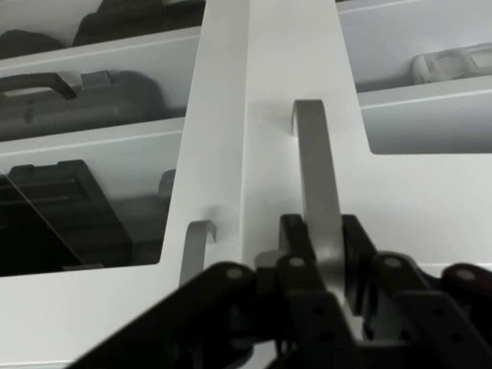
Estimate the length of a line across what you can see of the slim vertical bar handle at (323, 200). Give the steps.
Real size ≈ 1.3 cm
Edges: (303, 204), (338, 198)
Size in the image = sqrt((338 - 303)^2 + (204 - 198)^2) = 36 px
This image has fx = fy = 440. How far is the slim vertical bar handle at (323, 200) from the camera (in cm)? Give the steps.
Distance from the camera = focal length * real size / size in the image = 440 * 1.3 / 36 = 15.9 cm
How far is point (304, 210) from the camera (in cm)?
16.2
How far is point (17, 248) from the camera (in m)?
0.57
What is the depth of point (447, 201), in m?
0.20
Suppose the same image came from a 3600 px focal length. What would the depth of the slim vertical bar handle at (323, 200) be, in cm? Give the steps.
Distance from the camera = focal length * real size / size in the image = 3600 * 1.3 / 36 = 130.0 cm
